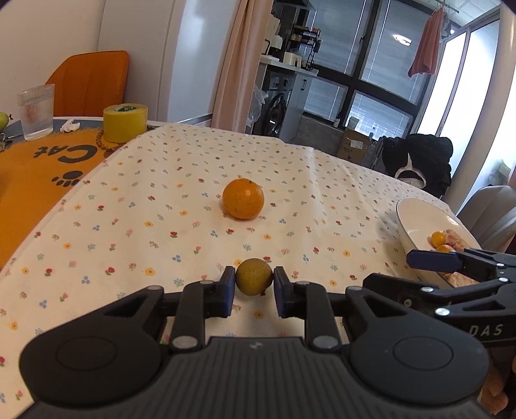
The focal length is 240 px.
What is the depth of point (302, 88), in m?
2.15
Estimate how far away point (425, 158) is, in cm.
96.5
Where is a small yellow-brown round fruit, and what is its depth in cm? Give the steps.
Location: (253, 272)
Opposite edges: (254, 258), (254, 295)
Size in pixels = 295 - 258 = 37 px
Actual size ≈ 2.4 cm
Distance from the camera = focal length * actual size / size in pixels = 240 * 2.4 / 37 = 15.6 cm
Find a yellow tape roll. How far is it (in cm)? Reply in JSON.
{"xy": [126, 120], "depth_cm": 31.7}
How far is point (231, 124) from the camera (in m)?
1.15
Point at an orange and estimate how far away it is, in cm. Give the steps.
Location: (242, 197)
Opposite edges: (225, 187), (260, 210)
Size in pixels = sqrt((260 - 225)^2 + (210 - 187)^2) = 42 px
Actual size ≈ 4.2 cm
Distance from the camera = focal length * actual size / size in pixels = 240 * 4.2 / 42 = 24.0 cm
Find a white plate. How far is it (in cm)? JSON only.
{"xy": [420, 219], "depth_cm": 30.5}
